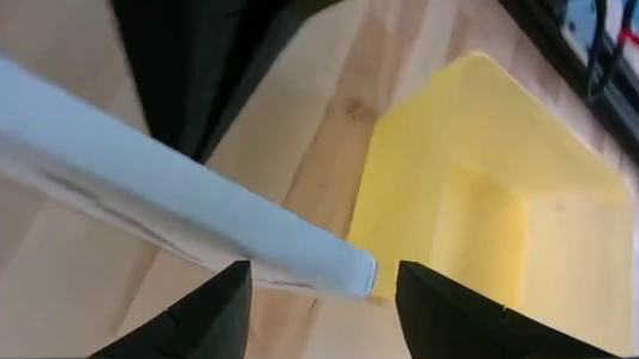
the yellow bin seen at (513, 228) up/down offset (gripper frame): down 5.5 centimetres
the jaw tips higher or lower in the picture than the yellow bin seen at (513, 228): lower
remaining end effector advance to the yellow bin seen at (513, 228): 17.4 centimetres
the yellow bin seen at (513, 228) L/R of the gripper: right
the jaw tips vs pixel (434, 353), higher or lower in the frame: higher
